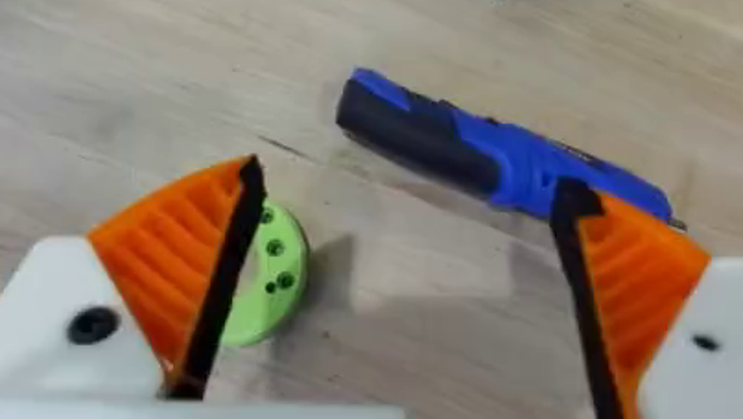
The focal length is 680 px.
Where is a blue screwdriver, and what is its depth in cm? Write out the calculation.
Location: (507, 157)
Edges: (491, 204), (522, 127)
Size in pixels = sqrt((522 - 491)**2 + (204 - 127)**2) = 83 px
Actual size ~ 4.7 cm
Distance from the camera = focal length * actual size / size in pixels = 680 * 4.7 / 83 = 38.5 cm
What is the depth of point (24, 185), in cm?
39.3
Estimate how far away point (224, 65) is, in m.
0.421
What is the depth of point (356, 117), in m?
0.376
